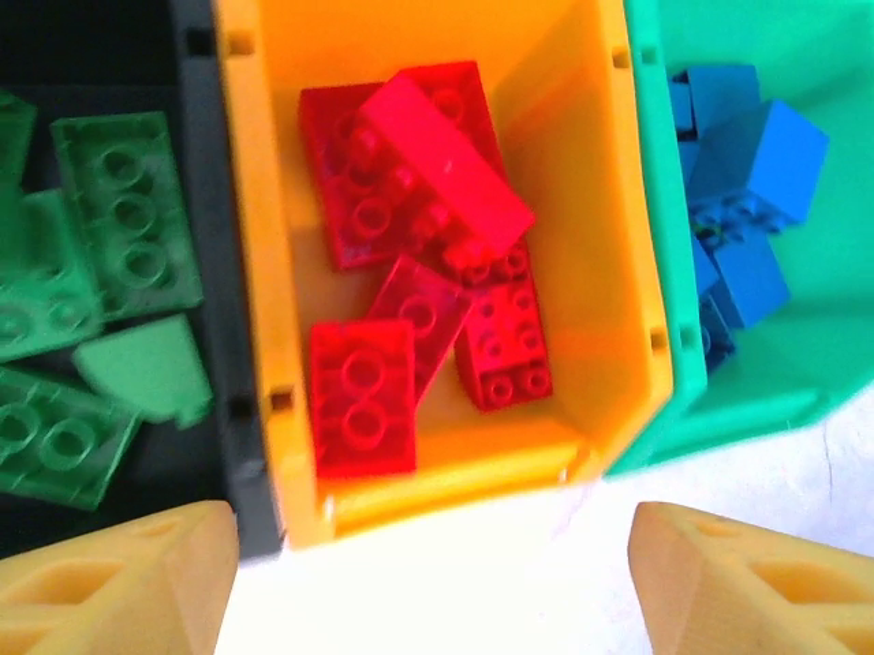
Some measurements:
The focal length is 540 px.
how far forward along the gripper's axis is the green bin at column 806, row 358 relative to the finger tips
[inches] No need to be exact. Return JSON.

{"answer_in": 6}

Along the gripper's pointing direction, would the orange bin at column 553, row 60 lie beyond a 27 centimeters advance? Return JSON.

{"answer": false}

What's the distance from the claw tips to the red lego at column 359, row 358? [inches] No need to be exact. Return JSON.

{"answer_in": 3}

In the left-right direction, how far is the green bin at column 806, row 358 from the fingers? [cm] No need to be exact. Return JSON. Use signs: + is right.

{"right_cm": 17}

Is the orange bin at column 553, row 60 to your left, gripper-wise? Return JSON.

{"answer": false}

